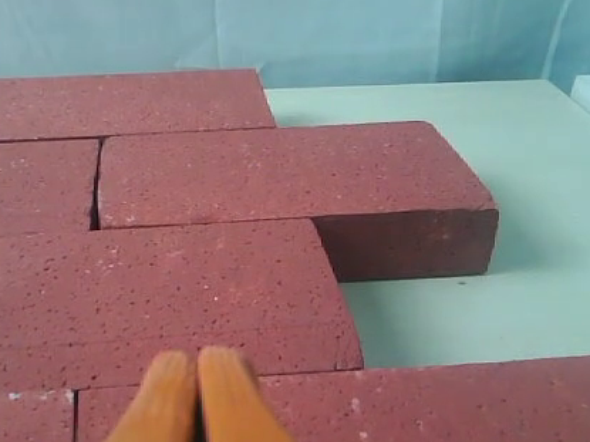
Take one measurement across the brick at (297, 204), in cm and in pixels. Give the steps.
True size ~ 23.2 cm
Opposite edges: (100, 213), (491, 196)
Apparent size = sqrt((491 - 100)**2 + (213 - 196)**2) = 391 px
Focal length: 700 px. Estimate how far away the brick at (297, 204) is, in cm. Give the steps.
Depth = focal length * true size / apparent size = 700 * 23.2 / 391 = 41.5 cm
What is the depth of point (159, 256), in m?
0.37
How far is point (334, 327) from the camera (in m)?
0.33
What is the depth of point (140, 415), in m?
0.09
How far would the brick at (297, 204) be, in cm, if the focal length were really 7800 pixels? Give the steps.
Depth = focal length * true size / apparent size = 7800 * 23.2 / 391 = 462.8 cm
